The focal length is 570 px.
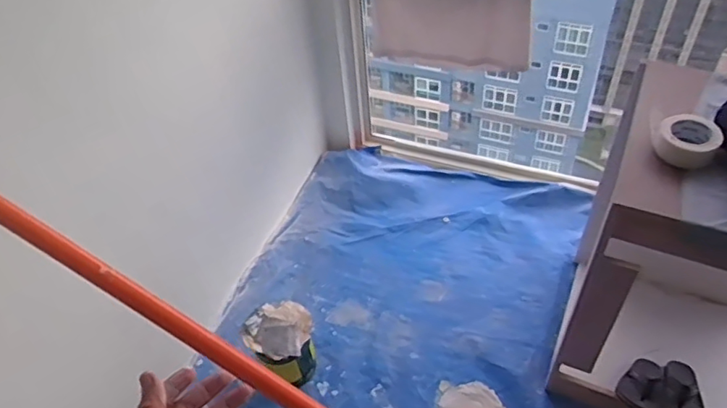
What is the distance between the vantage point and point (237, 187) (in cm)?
199.8

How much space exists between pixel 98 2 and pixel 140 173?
1.661ft

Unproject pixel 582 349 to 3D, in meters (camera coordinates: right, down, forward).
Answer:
(0.569, 0.377, 1.460)

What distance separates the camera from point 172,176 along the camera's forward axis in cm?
185.6

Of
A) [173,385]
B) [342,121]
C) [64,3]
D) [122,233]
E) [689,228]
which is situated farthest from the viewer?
[342,121]

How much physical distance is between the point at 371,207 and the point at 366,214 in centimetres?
3.4

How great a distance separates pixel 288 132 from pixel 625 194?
4.383ft

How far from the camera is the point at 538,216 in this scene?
2015 mm

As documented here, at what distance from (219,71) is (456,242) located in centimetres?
99.1

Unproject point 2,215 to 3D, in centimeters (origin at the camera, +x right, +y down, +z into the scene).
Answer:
(-30.2, 0.9, 48.7)

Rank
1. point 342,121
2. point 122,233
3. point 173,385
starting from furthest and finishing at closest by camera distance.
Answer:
point 342,121, point 122,233, point 173,385

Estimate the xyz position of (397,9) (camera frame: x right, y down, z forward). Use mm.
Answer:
(127, -715, 2092)

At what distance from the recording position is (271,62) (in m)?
1.97

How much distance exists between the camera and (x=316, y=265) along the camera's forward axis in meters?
1.89

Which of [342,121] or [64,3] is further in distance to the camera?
[342,121]

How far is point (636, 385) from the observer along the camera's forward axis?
4.824 feet

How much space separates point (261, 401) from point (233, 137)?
888 mm

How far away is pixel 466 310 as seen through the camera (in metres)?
1.83

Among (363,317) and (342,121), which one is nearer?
(363,317)

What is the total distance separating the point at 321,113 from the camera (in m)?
2.17

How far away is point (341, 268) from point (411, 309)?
0.27m

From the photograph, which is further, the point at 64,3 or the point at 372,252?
the point at 372,252

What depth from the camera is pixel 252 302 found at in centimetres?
184.9
